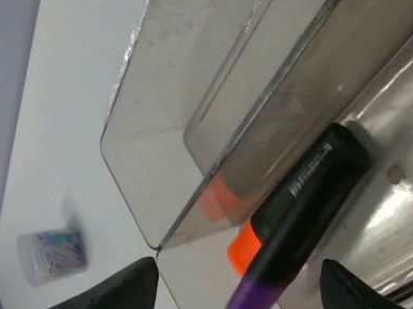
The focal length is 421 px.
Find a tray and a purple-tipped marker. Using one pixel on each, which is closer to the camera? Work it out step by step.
Tray: at (170, 100), depth ~ 24.6 cm
Purple-tipped marker: at (303, 219), depth ~ 20.2 cm
Comparison: 20.2 < 24.6
Answer: purple-tipped marker
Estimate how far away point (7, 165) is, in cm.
61.5
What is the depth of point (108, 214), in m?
0.402
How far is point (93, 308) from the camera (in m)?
0.096
